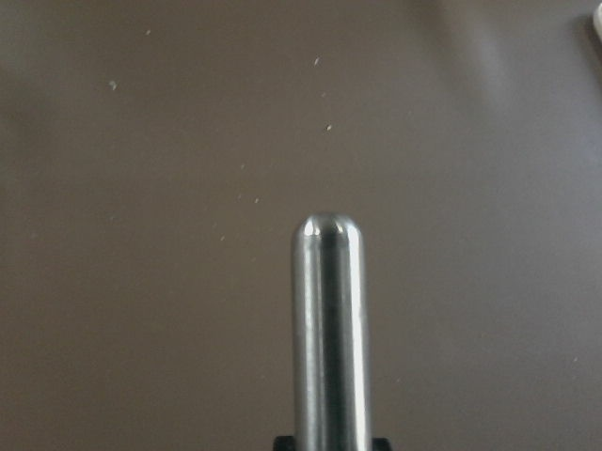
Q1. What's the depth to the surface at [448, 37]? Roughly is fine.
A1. The depth is 43 centimetres.

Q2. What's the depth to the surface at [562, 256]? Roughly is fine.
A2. The depth is 37 centimetres.

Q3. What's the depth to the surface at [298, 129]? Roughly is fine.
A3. The depth is 36 centimetres.

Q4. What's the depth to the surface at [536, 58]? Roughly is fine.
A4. The depth is 45 centimetres.

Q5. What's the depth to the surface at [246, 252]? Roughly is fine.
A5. The depth is 32 centimetres.

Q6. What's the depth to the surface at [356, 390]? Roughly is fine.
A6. The depth is 18 centimetres.

